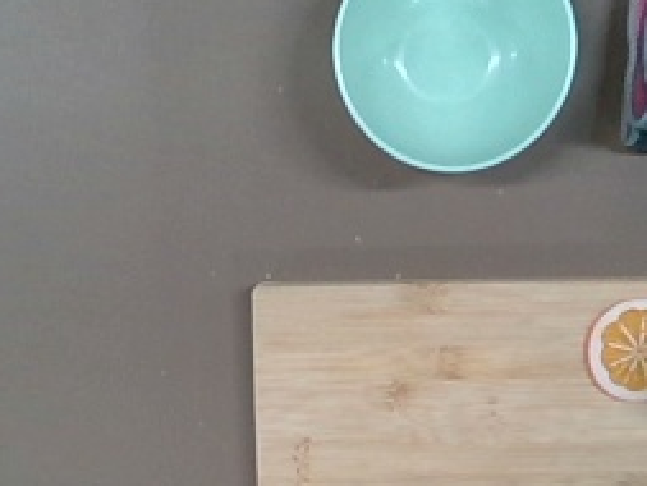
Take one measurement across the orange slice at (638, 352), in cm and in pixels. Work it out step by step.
Real size ≈ 5.6 cm
Endpoints: (638, 300), (638, 400)
Size in pixels = 400 - 300 = 100 px
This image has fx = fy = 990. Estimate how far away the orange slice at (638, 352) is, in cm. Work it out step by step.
Distance from the camera = focal length · real size / size in pixels = 990 · 5.6 / 100 = 55.4 cm
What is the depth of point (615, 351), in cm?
54.8
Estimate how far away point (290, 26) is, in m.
0.54
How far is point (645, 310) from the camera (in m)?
0.54
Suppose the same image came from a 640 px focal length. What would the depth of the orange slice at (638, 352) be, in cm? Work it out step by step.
Distance from the camera = focal length · real size / size in pixels = 640 · 5.6 / 100 = 35.8 cm
